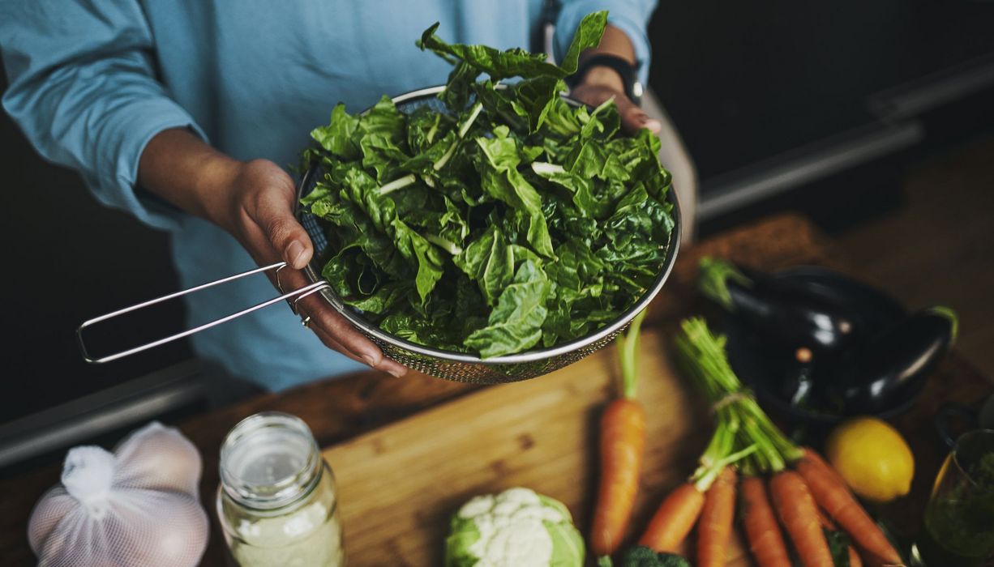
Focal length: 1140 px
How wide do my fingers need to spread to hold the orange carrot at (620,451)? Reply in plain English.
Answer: A grasp on the orange carrot at (620,451) requires a jaw opening of about 3.1 cm.
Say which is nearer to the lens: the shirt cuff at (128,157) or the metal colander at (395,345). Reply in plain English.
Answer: Of the shirt cuff at (128,157) and the metal colander at (395,345), nearest the camera position is the metal colander.
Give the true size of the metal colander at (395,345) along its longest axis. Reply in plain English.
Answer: Tip to tip, the metal colander at (395,345) measures about 34.7 cm.
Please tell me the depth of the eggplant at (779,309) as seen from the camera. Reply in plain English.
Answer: The eggplant at (779,309) has a depth from the camera of 96.5 cm.
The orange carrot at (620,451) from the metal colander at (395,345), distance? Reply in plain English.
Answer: Taking depth into account, the orange carrot at (620,451) and the metal colander at (395,345) are 26.2 cm apart.
